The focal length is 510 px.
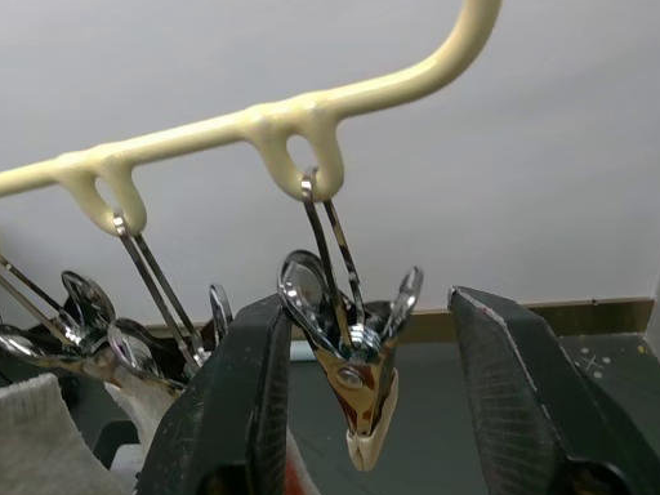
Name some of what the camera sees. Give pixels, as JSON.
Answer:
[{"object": "empty silver clip", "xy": [356, 382]}]

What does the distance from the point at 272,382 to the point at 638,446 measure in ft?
0.159

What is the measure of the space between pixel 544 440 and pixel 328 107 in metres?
0.085

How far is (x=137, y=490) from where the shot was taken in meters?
0.061

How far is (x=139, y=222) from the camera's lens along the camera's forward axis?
153mm

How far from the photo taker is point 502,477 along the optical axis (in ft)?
0.249

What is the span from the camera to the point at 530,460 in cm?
6.7

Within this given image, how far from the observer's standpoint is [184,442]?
2.50 inches

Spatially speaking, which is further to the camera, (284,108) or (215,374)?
(284,108)

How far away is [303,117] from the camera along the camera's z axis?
4.76 inches

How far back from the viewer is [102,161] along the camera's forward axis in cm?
13.9

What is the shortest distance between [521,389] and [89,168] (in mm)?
124

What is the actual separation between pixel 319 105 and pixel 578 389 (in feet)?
0.271

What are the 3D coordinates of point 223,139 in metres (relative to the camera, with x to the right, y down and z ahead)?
(-0.027, -0.028, 0.130)

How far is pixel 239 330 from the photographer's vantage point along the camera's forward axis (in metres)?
0.083

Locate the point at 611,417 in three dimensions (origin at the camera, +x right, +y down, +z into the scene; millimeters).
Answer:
(36, 22, 64)
